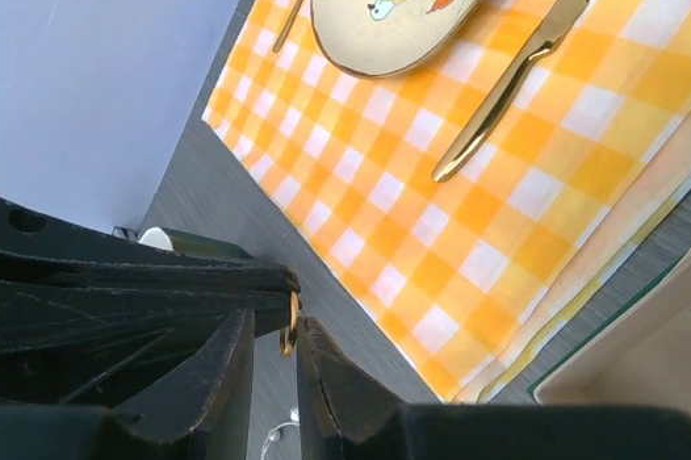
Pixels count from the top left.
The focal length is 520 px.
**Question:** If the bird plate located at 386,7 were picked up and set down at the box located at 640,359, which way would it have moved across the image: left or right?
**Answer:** right

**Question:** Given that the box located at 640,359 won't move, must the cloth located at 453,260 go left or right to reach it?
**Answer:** right

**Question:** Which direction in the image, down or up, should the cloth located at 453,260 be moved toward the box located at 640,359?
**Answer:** down

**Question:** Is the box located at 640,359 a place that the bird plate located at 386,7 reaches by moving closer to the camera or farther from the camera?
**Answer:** closer

